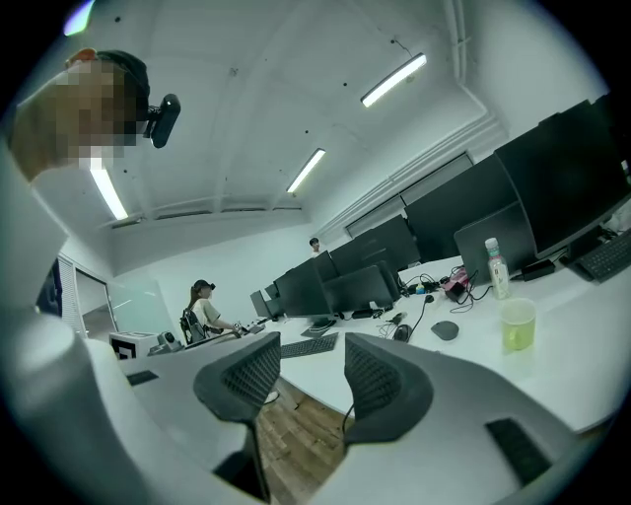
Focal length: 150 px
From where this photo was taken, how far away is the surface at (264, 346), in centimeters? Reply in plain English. The surface at (264, 346) appears at a camera distance of 8.8 centimeters.
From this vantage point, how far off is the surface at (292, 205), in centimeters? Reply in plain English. The surface at (292, 205) sits 440.9 centimeters from the camera.
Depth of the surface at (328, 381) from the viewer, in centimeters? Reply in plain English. From the lens, the surface at (328, 381) is about 43.5 centimeters away.
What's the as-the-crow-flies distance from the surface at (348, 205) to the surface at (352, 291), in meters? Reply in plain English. Straight-line distance, the surface at (348, 205) to the surface at (352, 291): 2.856 meters.
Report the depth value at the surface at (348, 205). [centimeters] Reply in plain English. In camera coordinates, the surface at (348, 205) has a depth of 330.4 centimeters.
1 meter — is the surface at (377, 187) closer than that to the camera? no
